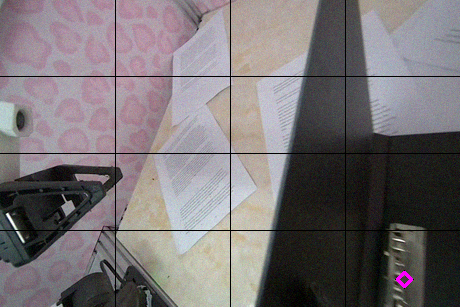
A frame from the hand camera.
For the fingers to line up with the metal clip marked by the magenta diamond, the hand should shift eight inches right.
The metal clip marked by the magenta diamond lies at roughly nine inches from the camera.
